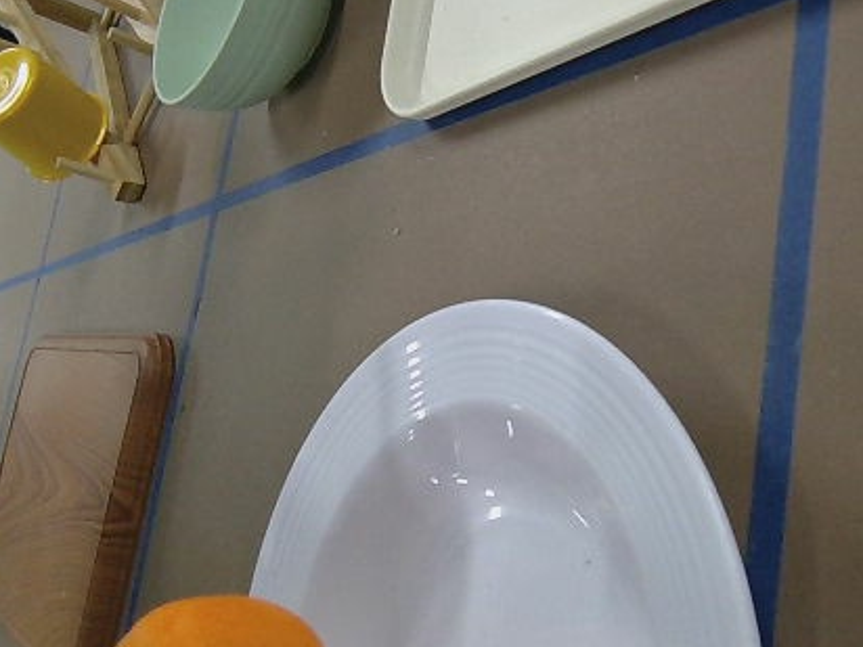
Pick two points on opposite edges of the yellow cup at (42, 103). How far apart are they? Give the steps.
True span ≈ 6.6 cm
Endpoints: (6, 150), (64, 76)
Span in pixels = √((64 − 6)² + (150 − 76)²) = 94 px
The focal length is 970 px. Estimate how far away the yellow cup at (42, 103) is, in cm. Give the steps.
Depth = focal length × true span ÷ span in pixels = 970 × 6.6 ÷ 94 = 68.1 cm
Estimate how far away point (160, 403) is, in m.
0.56
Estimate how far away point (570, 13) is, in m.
0.34
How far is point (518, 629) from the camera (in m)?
0.28
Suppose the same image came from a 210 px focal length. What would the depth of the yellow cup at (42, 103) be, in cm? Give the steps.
Depth = focal length × true span ÷ span in pixels = 210 × 6.6 ÷ 94 = 14.7 cm
